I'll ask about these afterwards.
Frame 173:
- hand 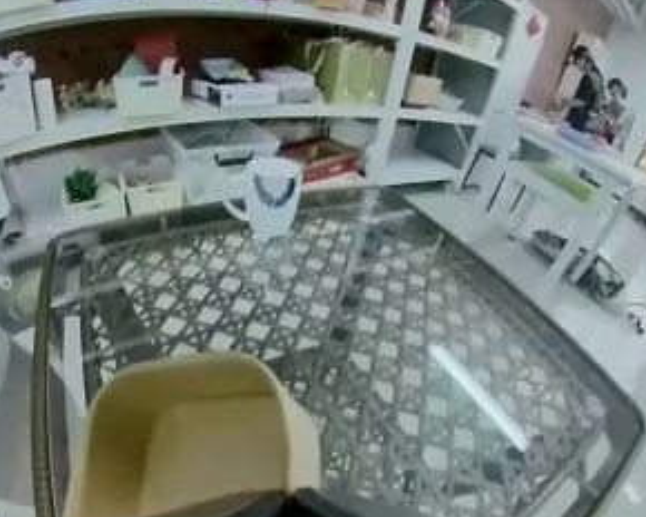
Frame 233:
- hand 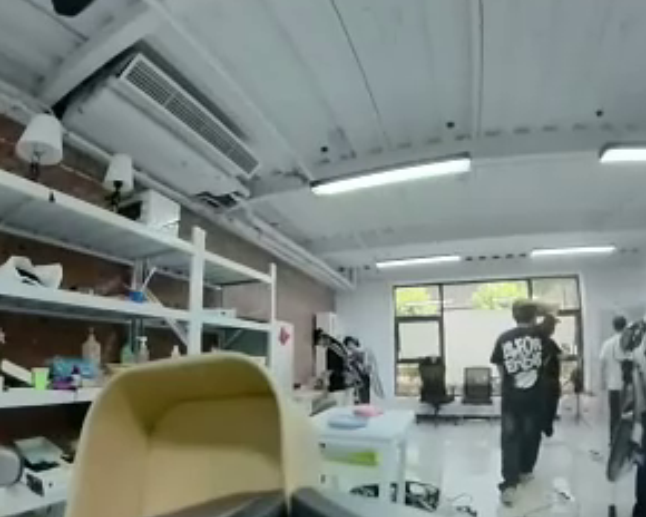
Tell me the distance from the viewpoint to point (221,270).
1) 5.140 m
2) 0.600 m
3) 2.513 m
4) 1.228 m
3) 2.513 m
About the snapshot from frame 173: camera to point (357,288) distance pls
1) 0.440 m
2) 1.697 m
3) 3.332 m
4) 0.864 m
1) 0.440 m
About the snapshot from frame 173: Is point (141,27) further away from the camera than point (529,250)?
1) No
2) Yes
1) No
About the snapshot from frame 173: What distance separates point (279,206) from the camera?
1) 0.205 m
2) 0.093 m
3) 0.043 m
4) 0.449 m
4) 0.449 m
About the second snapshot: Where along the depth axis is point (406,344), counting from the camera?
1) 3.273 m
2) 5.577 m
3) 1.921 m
2) 5.577 m
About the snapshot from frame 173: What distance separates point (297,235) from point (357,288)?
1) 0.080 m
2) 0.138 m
2) 0.138 m
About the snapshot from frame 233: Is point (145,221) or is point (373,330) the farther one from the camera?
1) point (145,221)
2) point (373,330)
2) point (373,330)
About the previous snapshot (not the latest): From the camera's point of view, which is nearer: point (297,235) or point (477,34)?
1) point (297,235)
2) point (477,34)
1) point (297,235)
